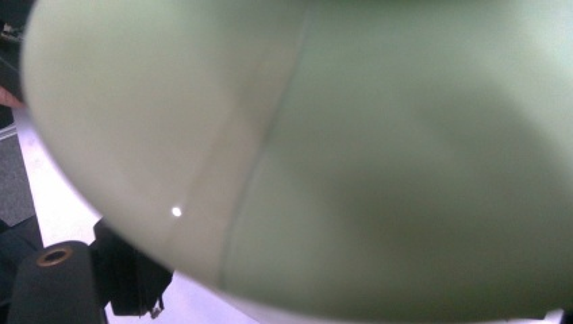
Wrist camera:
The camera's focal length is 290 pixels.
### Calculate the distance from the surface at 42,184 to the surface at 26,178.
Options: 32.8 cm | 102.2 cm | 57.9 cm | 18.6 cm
102.2 cm

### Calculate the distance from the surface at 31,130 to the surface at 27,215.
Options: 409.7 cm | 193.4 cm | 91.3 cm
91.3 cm

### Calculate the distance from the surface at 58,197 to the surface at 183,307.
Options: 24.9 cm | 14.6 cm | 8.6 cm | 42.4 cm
14.6 cm

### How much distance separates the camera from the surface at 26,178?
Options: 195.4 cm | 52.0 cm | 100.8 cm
100.8 cm

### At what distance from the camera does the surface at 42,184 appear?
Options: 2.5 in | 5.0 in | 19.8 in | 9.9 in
9.9 in

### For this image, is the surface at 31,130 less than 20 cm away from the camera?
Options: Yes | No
No

